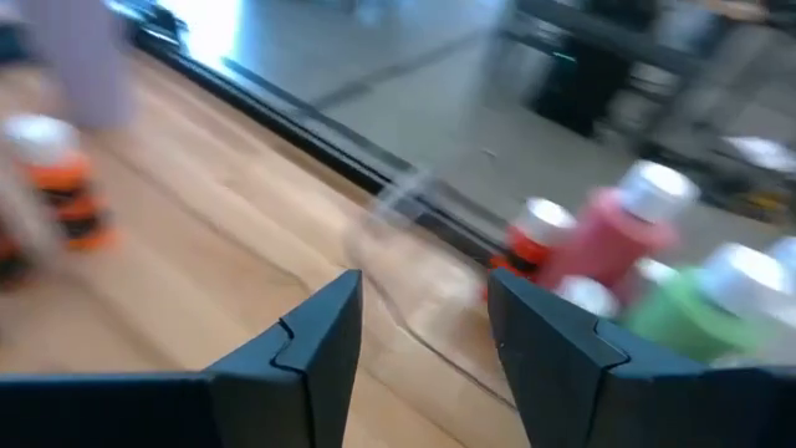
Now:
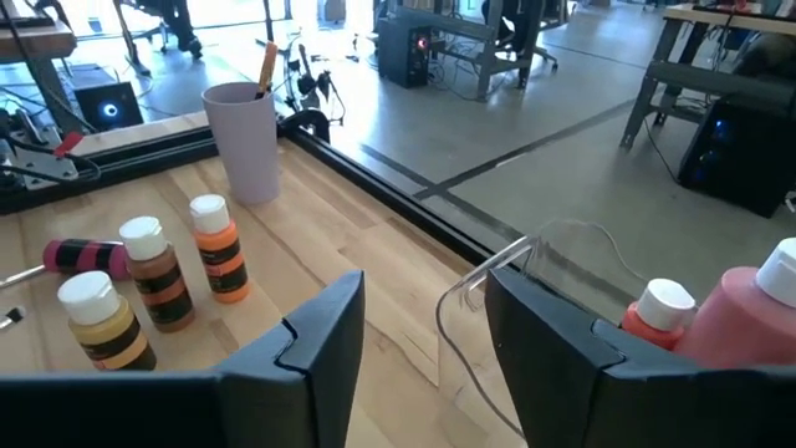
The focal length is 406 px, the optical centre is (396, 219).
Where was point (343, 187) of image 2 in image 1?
[217, 109]
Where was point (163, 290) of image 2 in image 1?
out of view
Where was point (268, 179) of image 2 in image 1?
[118, 98]
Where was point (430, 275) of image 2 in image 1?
[326, 206]
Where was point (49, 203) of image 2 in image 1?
out of view
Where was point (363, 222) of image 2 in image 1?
[248, 150]
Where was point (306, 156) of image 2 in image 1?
[163, 69]
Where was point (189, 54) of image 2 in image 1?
out of view
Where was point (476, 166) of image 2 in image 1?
[350, 86]
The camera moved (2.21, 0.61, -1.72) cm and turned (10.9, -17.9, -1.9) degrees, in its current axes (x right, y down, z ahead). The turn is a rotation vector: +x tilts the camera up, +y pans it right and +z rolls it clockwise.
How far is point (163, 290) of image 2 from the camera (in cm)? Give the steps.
Same point in image 1: out of view, so can't triangulate
Depth ≈ 31.6 cm
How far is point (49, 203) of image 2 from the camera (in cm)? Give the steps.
Same point in image 1: out of view, so can't triangulate
Depth ≈ 48.6 cm
